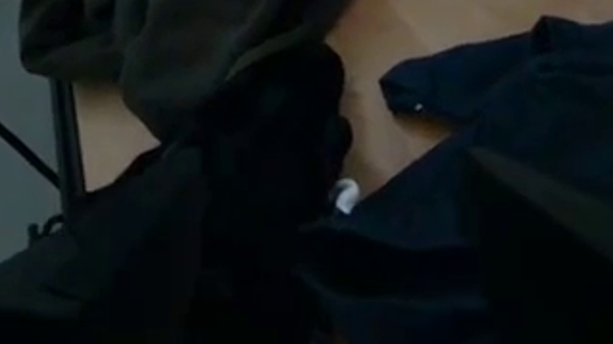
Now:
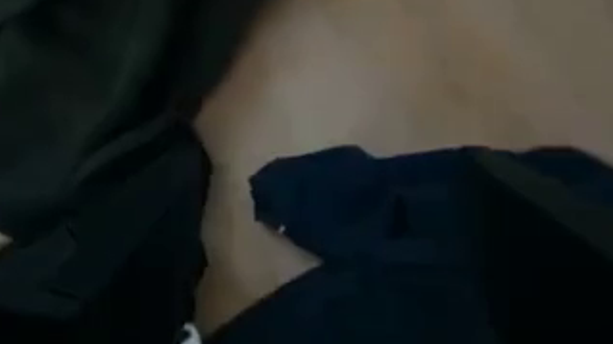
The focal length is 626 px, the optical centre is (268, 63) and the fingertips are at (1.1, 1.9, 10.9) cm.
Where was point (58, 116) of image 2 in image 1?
[205, 33]
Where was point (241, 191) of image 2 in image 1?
[371, 92]
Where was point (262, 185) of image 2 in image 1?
[392, 82]
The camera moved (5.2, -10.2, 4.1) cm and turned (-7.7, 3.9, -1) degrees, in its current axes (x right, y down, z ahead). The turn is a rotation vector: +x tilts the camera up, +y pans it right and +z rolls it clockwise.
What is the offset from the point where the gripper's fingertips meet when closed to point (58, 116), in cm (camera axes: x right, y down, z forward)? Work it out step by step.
Match in image 1: (205, 33)
Lens distortion: small
With the camera's turn undone = (205, 33) rotated by (7.7, -3.9, 1) degrees = (161, -55)
Disparity in y = -55 - 116 = -171 px
Pixels from centre = -55 - 63 = -118 px
Depth = (focal length × move down - pixels from centre × move ahead) / disparity = (626 × (-10.2) - (-118) × 4.1) / (-171) = (-6385.2 - (-483.8)) / (-171) = -5901.4 / (-171) = 34.5 cm
Right of the camera = (x - centre x) × depth / focal length = (58 - 268) × 34.5 / 626 = -11.6 cm
Down from the camera = (y - centre y) × depth / focal length = (116 - 63) × 34.5 / 626 = 2.9 cm
From the fingertips = (right, down, depth) - fingertips = (-11.6, 2.9, 34.5) - (1.1, 1.9, 10.9) = (-12.7, 1.0, 23.6) cm
Would the fingertips close on that exact spot? no
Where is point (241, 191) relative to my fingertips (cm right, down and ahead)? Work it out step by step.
Match in image 1: (371, 92)
Lens distortion: small
With the camera's turn undone = (371, 92) rotated by (7.7, -3.9, 1) degrees = (328, 9)
Disparity in y = 9 - 191 = -182 px
Pixels from centre = 9 - 63 = -54 px
Depth = (focal length × move down - pixels from centre × move ahead) / disparity = (626 × (-10.2) - (-54) × 4.1) / (-182) = (-6385.2 - (-221.4)) / (-182) = -6163.8 / (-182) = 33.9 cm
Right of the camera = (x - centre x) × depth / focal length = (241 - 268) × 33.9 / 626 = -1.5 cm
Down from the camera = (y - centre y) × depth / focal length = (191 - 63) × 33.9 / 626 = 6.9 cm
From the fingertips = (right, down, depth) - fingertips = (-1.5, 6.9, 33.9) - (1.1, 1.9, 10.9) = (-2.6, 5.0, 23.0) cm
Would the fingertips close on that exact spot? no
